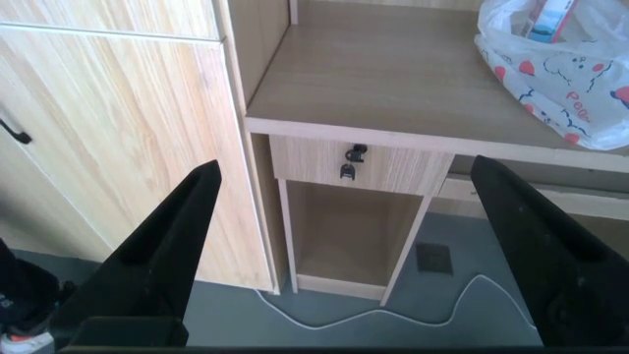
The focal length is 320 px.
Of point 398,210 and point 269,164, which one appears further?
point 398,210

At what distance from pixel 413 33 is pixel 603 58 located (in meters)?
0.318

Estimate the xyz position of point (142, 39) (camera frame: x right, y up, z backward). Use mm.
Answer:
(-210, 178, -388)

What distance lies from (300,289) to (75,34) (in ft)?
2.619

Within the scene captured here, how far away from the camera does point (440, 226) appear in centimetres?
109.0

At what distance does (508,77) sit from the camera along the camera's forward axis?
1.574 ft

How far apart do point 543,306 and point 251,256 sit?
70.5 cm

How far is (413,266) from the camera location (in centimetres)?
100.8

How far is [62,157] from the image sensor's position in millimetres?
576

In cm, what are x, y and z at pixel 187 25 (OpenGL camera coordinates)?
(-14.6, 18.5, -36.6)

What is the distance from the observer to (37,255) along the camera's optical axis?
1013 mm

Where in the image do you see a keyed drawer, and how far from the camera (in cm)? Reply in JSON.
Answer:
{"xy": [413, 169], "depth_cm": 50.4}

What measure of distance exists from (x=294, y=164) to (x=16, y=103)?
1.448 ft

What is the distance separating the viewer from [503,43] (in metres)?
0.486

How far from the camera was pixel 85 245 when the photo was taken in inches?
33.25

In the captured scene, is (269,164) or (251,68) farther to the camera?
(269,164)

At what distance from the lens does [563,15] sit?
48.8 centimetres

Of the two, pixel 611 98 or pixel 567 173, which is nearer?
pixel 611 98
